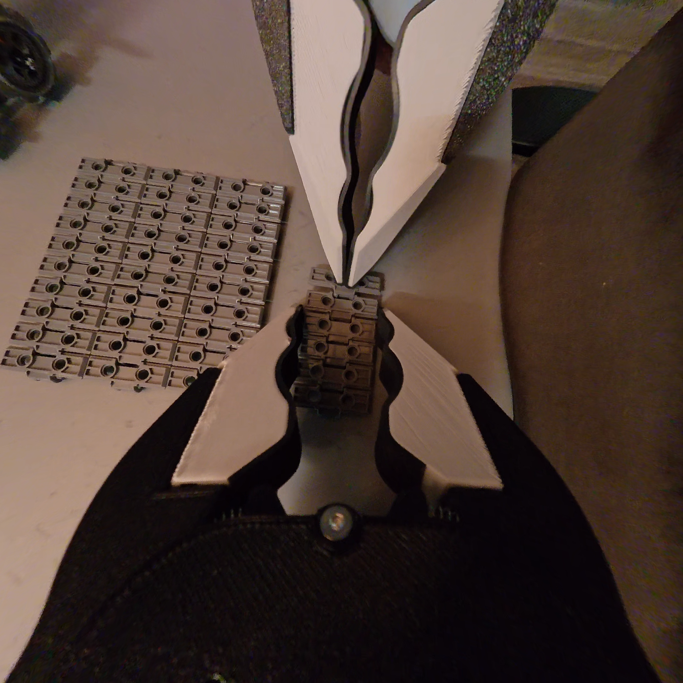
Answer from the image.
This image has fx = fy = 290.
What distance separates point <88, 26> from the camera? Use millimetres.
189 millimetres
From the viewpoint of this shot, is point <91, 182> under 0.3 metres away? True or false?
true
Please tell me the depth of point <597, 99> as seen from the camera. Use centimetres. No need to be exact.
16 centimetres
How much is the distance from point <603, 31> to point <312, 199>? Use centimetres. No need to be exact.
203 centimetres
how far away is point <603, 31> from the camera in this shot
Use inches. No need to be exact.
48 inches
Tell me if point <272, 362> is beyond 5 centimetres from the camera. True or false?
true
